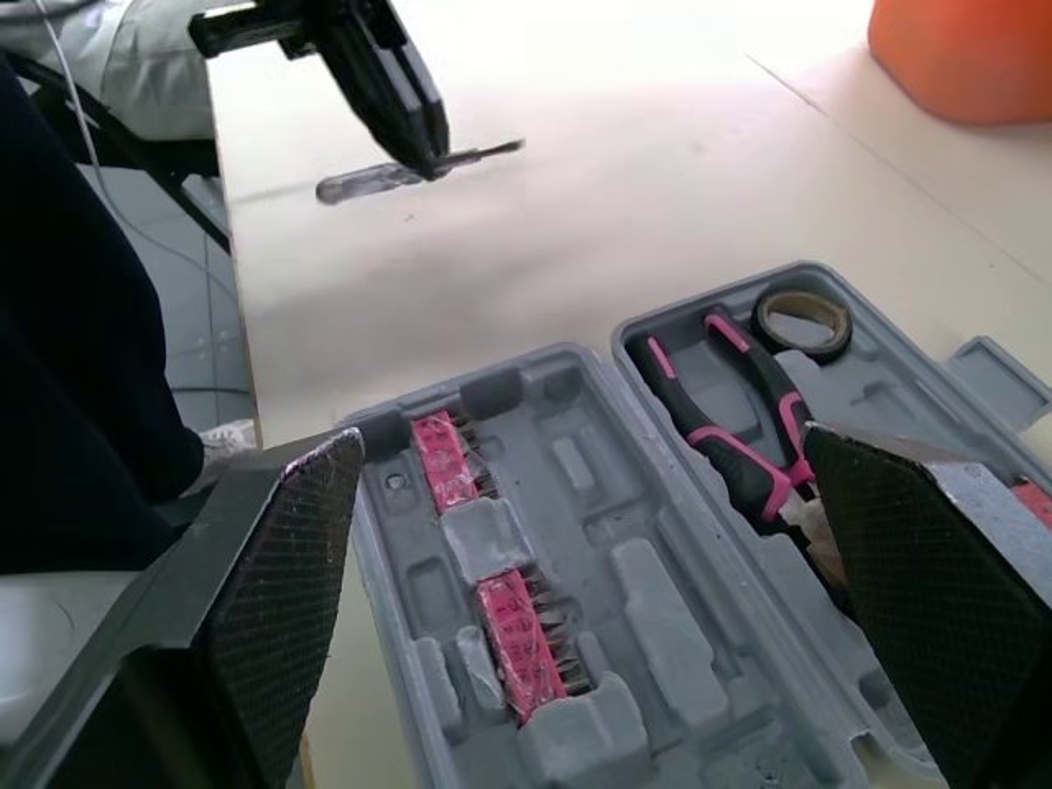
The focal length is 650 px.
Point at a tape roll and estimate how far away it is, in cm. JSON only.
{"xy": [794, 303], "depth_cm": 31.2}
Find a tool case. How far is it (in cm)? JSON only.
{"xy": [732, 681], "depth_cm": 20.8}
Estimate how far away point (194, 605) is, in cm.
5.8
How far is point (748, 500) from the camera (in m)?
0.24
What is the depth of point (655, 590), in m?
0.23
